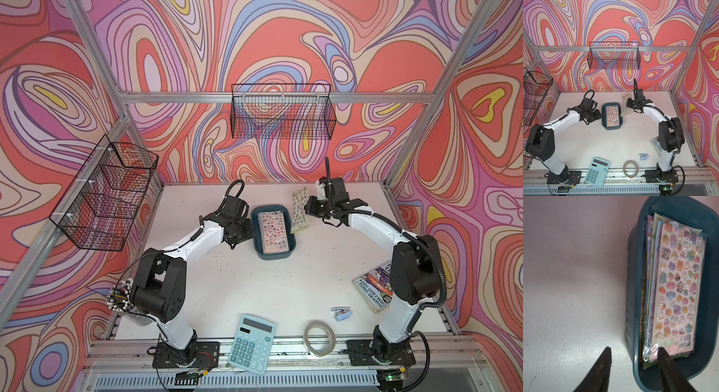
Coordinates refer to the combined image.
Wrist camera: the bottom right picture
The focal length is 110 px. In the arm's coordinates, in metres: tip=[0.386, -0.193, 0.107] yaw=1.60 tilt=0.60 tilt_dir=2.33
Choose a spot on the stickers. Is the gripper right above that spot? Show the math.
Stickers: pixel (676, 284)
Where the gripper would land: (608, 322)
Offset right in the image: about 0.106 m
Offset up in the image: about 0.056 m
Image right, in the arm's axes = (cos(yaw), sin(yaw)) = (cos(1.60), sin(1.60)) = (-0.029, 1.000)
Image up, in the arm's axes = (-sin(yaw), cos(yaw)) = (-1.000, -0.029)
Move = offset right * image right + offset up * image up = 0.106 * (-0.029, 1.000) + 0.056 * (-1.000, -0.029) = (-0.059, 0.104) m
Target = tip + move = (0.386, -0.193) + (-0.059, 0.104) = (0.327, -0.089) m
Length of the move = sqrt((-0.059)^2 + 0.104^2) = 0.120 m
Lined up (within 0.02 m)? 0.120 >= 0.02, so no
